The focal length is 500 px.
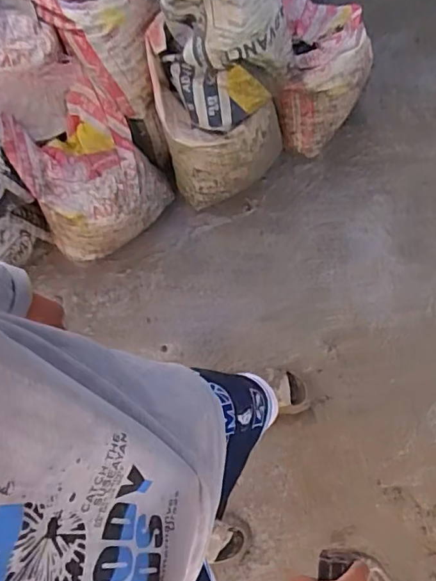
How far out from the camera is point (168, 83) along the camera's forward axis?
4.871 ft

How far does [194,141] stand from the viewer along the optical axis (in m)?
1.48

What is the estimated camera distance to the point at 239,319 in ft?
4.84

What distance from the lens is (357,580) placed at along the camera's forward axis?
1.311ft

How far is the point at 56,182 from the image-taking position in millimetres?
1501

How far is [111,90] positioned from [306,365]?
85.9cm

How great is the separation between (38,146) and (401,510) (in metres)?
1.34

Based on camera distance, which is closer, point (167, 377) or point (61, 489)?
point (61, 489)

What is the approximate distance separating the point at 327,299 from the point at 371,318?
0.14 metres

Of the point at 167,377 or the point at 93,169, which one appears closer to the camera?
the point at 167,377

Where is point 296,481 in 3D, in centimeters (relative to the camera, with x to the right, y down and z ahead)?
(22.1, 53.4, 128.6)

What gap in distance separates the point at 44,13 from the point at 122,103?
22.6 centimetres

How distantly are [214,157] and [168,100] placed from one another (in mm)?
170

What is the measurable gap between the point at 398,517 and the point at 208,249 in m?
0.95

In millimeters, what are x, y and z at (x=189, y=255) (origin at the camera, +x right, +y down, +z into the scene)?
(-62, -76, 1583)

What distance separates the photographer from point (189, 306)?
154.4cm

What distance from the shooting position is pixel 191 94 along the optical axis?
1441 millimetres

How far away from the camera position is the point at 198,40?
4.230 feet

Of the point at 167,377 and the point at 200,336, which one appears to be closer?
the point at 167,377

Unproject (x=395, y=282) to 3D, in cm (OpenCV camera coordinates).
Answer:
(53.1, -1.2, 143.6)

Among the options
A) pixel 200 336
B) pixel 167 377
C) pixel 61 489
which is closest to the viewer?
pixel 61 489

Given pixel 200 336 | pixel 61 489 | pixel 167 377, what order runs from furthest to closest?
1. pixel 200 336
2. pixel 167 377
3. pixel 61 489

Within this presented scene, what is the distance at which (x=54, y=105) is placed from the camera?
57.47 inches
